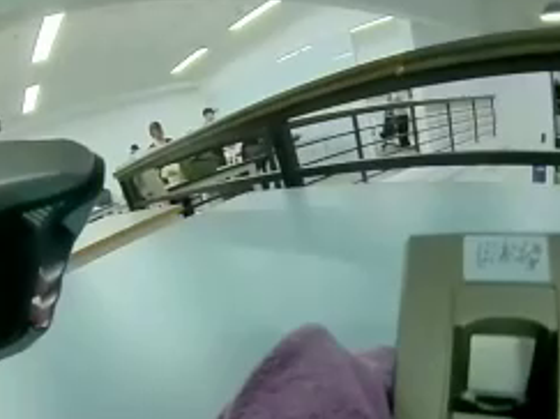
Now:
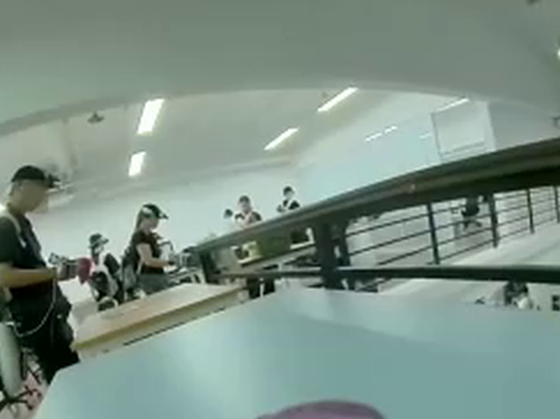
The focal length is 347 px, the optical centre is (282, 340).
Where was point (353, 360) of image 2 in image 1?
[394, 231]
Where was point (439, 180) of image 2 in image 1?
[435, 60]
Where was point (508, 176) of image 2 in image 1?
[514, 57]
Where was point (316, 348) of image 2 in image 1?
[337, 228]
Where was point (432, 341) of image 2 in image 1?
[468, 211]
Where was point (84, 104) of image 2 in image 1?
out of view
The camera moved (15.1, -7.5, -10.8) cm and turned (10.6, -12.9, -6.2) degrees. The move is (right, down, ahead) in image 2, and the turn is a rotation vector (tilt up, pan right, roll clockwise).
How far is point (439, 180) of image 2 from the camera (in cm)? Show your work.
Match in image 1: (435, 60)
Lens distortion: too large to triangulate
Depth by eye ≈ 65.2 cm
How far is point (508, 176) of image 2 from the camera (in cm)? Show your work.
Match in image 1: (514, 57)
Lens distortion: too large to triangulate
Depth by eye ≈ 52.1 cm
